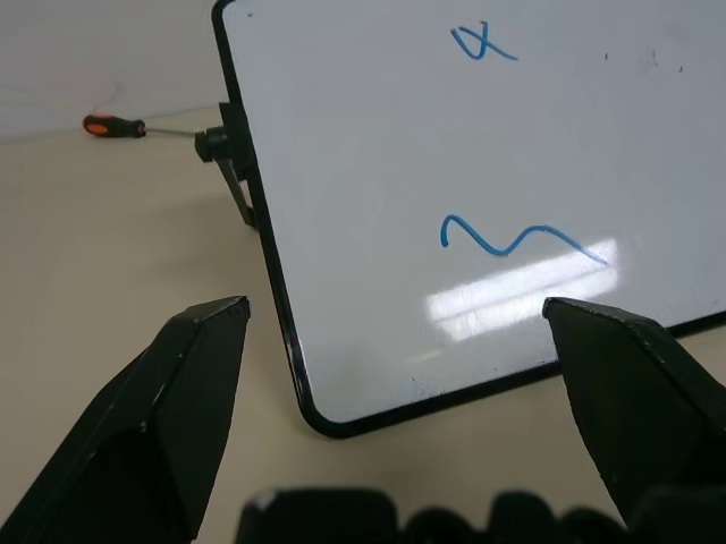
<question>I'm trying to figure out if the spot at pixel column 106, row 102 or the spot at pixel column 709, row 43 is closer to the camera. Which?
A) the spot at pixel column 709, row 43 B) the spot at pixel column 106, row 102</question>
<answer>A</answer>
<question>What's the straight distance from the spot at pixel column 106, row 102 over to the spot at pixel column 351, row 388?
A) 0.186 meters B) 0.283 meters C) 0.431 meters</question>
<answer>C</answer>
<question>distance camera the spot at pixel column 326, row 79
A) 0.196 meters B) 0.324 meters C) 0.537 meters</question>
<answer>A</answer>
